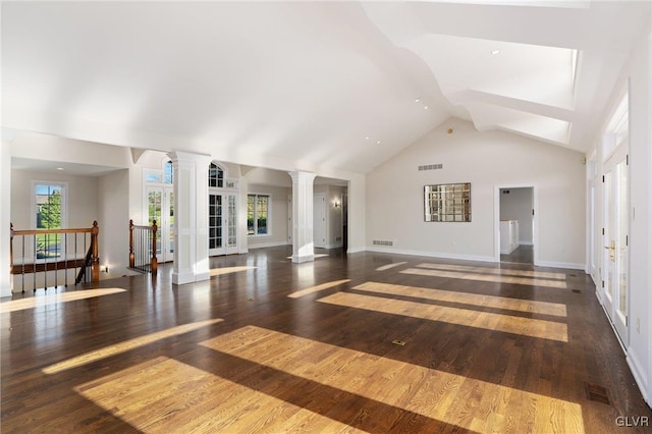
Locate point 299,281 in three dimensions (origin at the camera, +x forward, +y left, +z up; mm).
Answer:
(6082, 507, -1216)

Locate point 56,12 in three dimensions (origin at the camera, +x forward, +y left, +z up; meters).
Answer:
(3.11, 2.59, 1.96)

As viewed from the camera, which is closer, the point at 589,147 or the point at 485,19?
the point at 485,19

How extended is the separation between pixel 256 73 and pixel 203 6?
1.32 m

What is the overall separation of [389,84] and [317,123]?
5.43 ft

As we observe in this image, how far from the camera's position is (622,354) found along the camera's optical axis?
2.91 meters

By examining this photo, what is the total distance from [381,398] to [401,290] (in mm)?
3240

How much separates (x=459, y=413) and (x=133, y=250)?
8.24m

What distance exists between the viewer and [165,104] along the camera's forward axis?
15.7ft

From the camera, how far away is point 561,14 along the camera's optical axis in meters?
2.26

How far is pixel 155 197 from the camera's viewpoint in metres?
8.53

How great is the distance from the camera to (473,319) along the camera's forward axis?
3881 mm

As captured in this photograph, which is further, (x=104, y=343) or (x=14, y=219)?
(x=14, y=219)

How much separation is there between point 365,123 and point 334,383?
6297 mm

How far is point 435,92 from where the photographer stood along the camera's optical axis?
6.84 meters

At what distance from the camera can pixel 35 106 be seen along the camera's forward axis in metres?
4.12

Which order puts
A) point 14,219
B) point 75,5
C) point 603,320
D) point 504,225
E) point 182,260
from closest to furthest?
point 75,5, point 603,320, point 182,260, point 14,219, point 504,225

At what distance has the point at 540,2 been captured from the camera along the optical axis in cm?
220

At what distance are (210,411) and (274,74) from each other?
4430 millimetres

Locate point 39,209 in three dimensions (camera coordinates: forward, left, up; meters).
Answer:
(8.29, 7.34, 0.20)

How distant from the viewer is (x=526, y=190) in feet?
40.4

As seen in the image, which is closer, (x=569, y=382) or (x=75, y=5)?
(x=569, y=382)

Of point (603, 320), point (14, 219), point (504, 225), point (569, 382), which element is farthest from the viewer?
point (504, 225)
